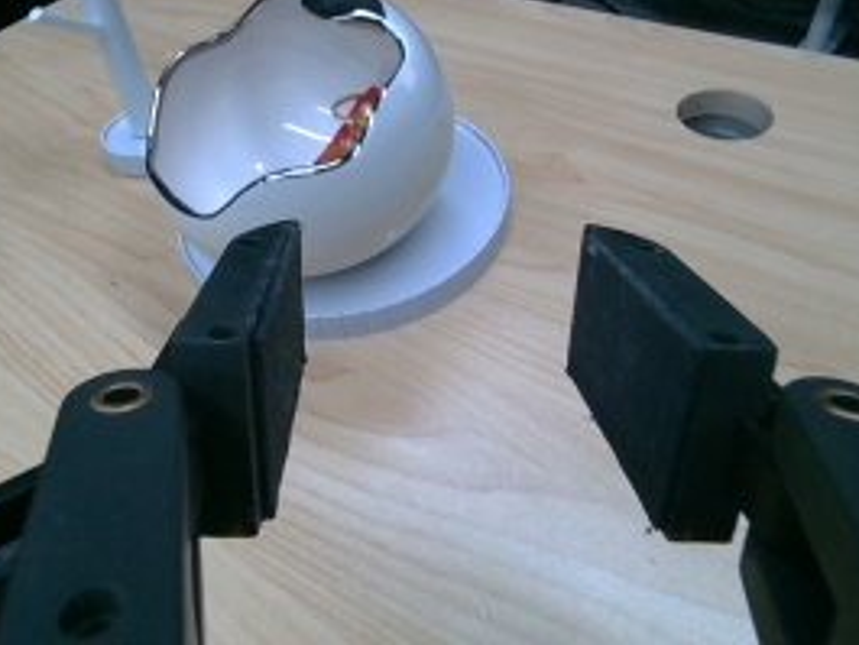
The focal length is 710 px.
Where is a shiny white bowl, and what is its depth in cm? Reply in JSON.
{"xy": [260, 92], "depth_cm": 35.0}
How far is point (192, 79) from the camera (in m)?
0.331
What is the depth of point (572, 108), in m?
0.411
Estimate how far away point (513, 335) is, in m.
0.299
